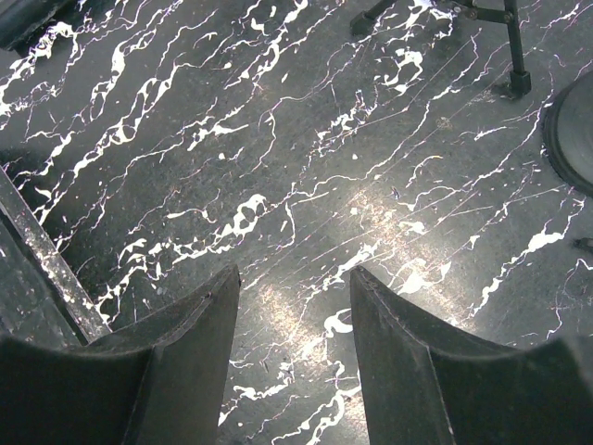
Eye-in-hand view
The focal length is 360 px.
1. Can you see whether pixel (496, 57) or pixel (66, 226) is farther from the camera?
Pixel (66, 226).
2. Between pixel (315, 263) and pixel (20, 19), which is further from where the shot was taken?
Pixel (20, 19).
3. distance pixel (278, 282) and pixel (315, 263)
About 0.038 m.
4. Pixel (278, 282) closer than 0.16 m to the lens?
No.
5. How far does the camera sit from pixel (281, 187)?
About 0.337 m.
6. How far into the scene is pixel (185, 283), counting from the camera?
About 0.347 m.
